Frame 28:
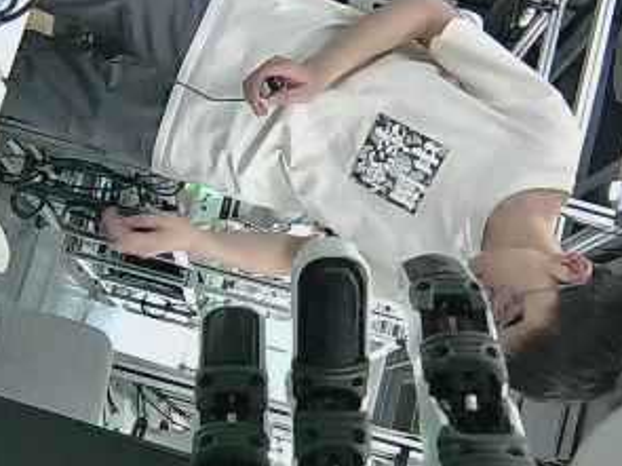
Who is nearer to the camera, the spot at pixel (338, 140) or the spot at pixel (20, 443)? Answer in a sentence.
The spot at pixel (20, 443) is nearer.
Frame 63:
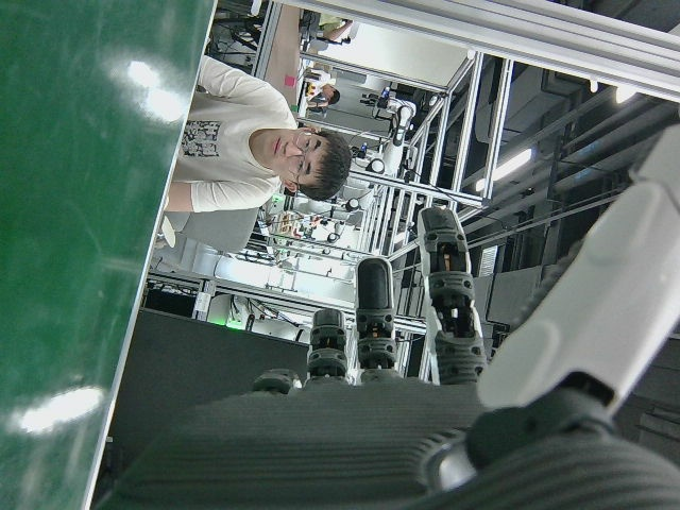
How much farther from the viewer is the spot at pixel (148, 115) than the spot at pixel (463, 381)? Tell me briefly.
0.04 m.
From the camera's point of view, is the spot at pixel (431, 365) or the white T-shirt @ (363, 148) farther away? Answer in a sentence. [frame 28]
My answer is the white T-shirt @ (363, 148).
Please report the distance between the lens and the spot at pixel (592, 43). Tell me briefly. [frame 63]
Approximately 0.53 m.
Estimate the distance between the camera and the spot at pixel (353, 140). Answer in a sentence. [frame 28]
The camera is 1.75 m from the spot at pixel (353, 140).
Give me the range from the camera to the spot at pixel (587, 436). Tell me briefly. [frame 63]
Around 0.08 m.
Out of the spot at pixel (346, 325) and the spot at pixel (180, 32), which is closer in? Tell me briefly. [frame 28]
The spot at pixel (346, 325).
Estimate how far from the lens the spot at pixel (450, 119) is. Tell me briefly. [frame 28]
Maybe 1.73 m.
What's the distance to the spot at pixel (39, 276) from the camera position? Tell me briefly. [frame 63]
Estimated at 0.16 m.
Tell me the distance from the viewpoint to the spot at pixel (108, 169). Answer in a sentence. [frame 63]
That's 0.19 m.
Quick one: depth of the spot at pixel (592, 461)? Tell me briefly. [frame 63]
0.08 m, roughly.
